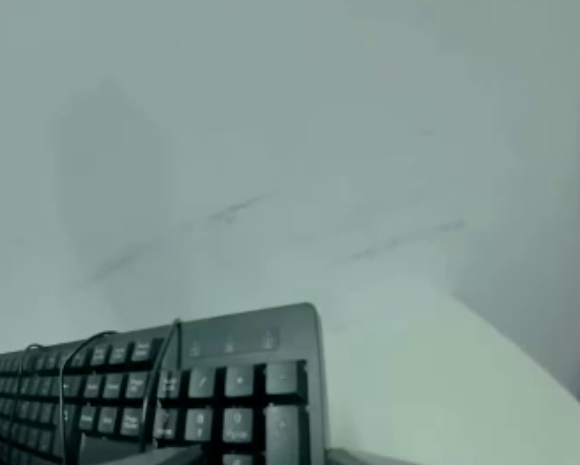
I want to know how far point <496, 322> is from the camera.
about 52.9 cm
Compute the depth of point <480, 365> in camera coordinates.
about 30.5 cm
How far is point <165, 276> from me, looking through this camera?
about 50.8 cm
How much distance separates the camera from point <294, 168>?
about 49.3 cm
is point <400, 315> closer than 90 cm to the camera
Reply YES or NO.
YES
how far away is point <213, 220> from the camera in this shot
about 49.9 cm
what is distance between point <400, 315> and point <165, 276>
about 48.8 cm
